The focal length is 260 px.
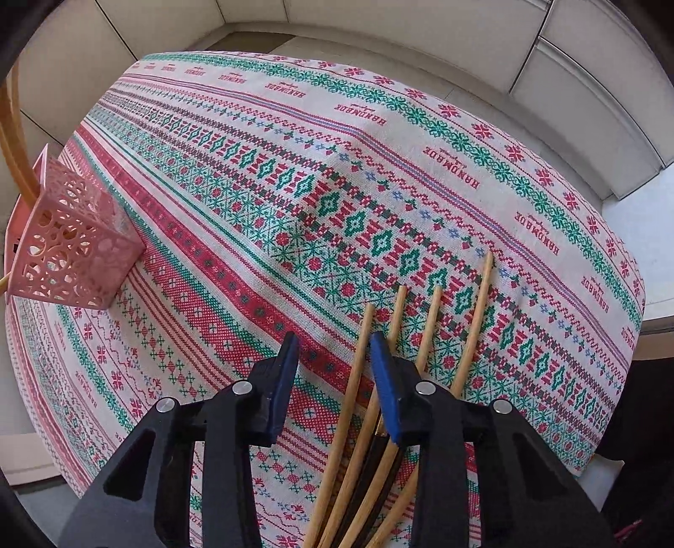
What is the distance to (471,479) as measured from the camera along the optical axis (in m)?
0.102

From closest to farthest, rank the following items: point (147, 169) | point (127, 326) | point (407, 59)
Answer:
point (127, 326) → point (147, 169) → point (407, 59)

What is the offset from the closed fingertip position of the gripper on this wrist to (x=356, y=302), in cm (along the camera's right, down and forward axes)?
(1.0, -2.1, 0.0)

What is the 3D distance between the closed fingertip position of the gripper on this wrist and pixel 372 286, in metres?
0.035

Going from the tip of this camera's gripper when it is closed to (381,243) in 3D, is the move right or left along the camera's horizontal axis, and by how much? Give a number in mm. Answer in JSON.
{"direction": "right", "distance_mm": 24}

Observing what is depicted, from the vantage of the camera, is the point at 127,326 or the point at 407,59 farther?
the point at 407,59

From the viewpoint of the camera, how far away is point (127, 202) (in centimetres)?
16.3

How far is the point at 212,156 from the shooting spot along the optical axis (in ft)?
0.519

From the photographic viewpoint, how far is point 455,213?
134 millimetres

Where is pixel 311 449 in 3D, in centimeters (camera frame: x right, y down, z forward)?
(-1.4, 9.3, 11.6)

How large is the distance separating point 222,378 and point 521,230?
7.74 inches

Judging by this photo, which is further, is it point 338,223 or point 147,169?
point 147,169

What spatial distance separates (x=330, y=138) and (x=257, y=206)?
6.2 centimetres

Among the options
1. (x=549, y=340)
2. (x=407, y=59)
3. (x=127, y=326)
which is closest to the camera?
(x=549, y=340)

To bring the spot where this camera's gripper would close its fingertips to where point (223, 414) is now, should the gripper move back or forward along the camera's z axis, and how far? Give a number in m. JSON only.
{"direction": "back", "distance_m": 0.067}

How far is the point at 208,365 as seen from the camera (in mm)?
129

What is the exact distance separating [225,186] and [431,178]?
0.129 m

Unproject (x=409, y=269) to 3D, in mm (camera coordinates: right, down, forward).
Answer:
(38, -3, 131)

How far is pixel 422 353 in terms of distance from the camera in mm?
119

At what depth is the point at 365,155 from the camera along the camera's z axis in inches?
5.62

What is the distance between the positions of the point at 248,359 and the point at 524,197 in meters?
0.194

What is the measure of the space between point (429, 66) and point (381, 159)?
67.5 cm

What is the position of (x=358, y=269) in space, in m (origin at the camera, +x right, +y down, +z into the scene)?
(0.011, -0.003, 0.134)

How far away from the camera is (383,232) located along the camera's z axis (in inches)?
5.36

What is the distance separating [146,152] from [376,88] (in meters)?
0.205

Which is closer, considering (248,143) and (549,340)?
(549,340)

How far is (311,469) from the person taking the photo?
113 millimetres
